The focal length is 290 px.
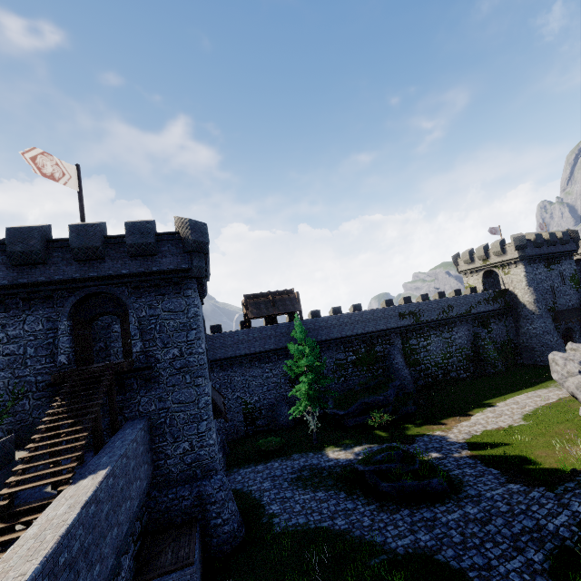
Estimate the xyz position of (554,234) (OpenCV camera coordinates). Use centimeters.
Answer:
(3572, -756, 3934)

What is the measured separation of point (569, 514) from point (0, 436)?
24.9 m

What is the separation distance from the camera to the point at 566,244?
133ft

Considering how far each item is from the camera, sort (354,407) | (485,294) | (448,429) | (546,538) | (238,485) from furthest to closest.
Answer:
(485,294) > (354,407) > (448,429) > (238,485) > (546,538)

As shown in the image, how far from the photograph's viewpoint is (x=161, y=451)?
15.1m

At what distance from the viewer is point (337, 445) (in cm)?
2314

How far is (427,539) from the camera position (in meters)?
12.6

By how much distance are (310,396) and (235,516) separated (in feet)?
33.5

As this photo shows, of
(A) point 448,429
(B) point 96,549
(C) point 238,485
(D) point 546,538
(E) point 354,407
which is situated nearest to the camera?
(B) point 96,549

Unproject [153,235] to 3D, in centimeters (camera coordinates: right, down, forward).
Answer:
(-729, -293, 1550)

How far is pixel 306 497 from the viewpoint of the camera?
17109 millimetres

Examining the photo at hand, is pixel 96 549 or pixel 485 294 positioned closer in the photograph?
pixel 96 549

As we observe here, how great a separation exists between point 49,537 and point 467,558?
14.2m

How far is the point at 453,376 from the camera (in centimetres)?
3697

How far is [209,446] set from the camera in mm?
15711

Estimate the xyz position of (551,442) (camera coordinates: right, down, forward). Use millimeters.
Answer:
(16509, 9618, 18375)

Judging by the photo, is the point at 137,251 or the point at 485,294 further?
the point at 485,294

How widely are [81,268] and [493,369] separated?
4361cm

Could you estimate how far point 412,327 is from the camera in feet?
118

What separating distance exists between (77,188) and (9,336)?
830 cm

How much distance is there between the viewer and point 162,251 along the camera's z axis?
52.3ft

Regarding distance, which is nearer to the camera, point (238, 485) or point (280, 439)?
point (238, 485)

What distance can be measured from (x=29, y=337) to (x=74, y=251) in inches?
187
